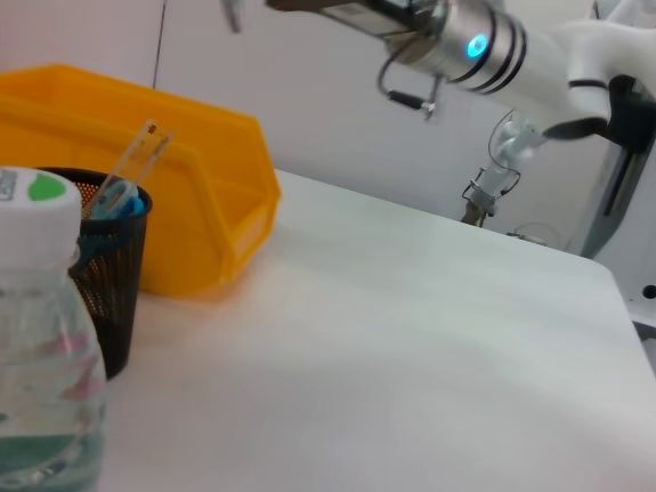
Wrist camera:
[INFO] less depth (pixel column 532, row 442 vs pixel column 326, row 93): pixel column 532, row 442
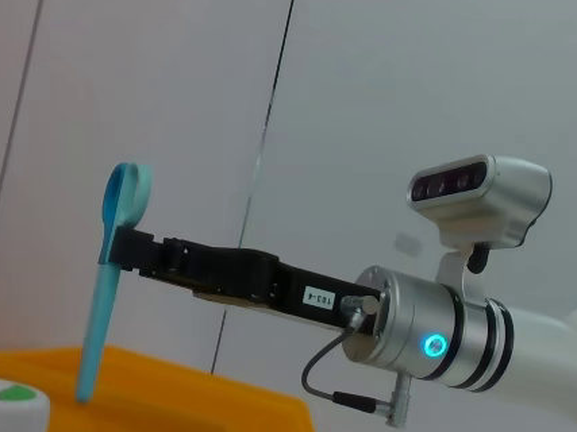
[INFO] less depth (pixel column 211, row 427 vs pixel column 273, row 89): pixel column 211, row 427
